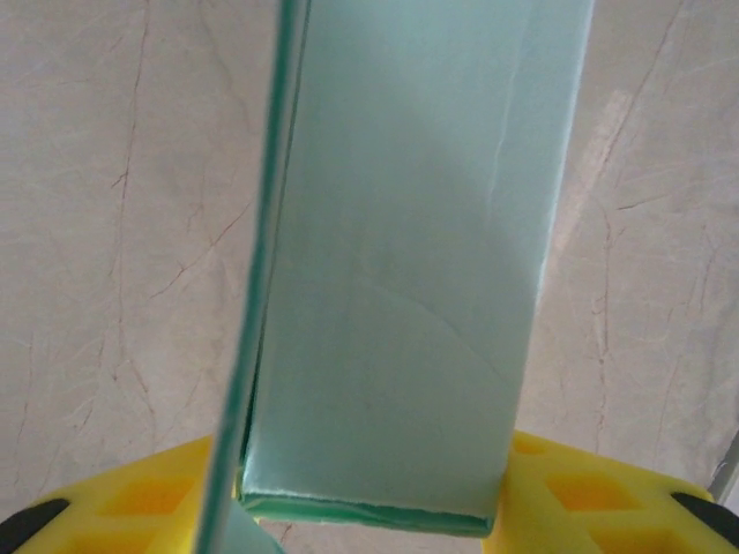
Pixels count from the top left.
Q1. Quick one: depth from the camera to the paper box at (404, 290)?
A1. 0.072 meters

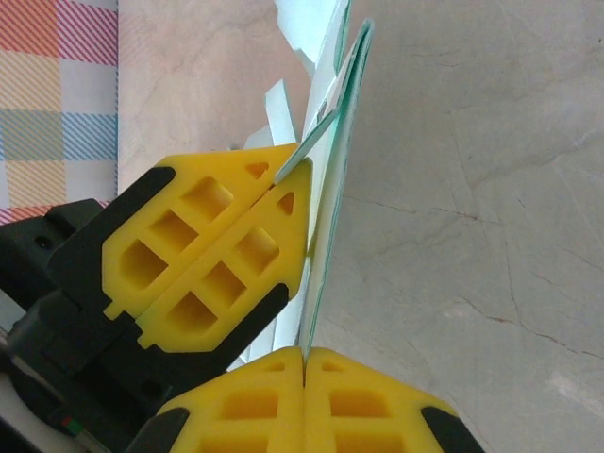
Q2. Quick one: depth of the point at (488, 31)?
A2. 0.178 meters

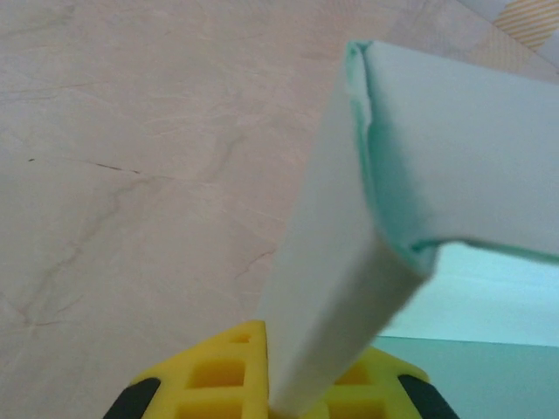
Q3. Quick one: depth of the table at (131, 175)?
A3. 0.148 meters

